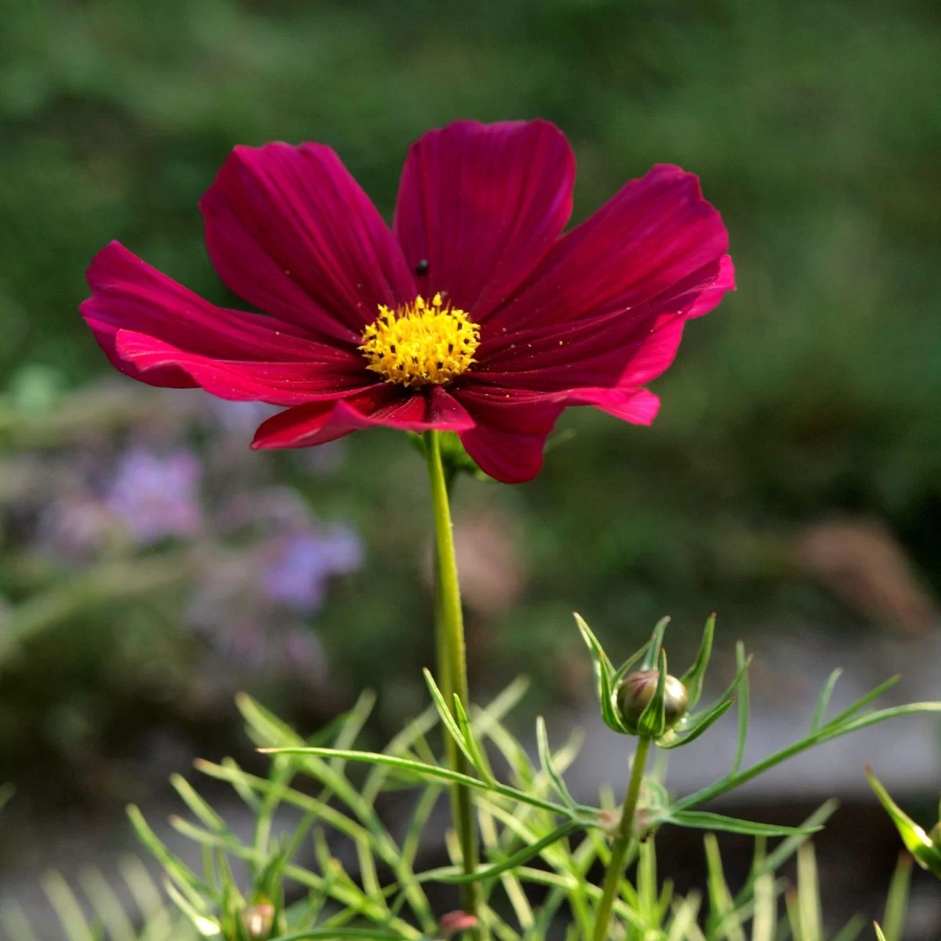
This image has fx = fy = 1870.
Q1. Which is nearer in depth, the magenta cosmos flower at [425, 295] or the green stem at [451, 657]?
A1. The green stem

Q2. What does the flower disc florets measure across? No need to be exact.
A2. 15 millimeters

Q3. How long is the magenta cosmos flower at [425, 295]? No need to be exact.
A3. 80 millimeters

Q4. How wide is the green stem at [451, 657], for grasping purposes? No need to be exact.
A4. 3 millimeters

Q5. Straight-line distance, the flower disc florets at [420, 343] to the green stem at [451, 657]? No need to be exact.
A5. 46 millimeters

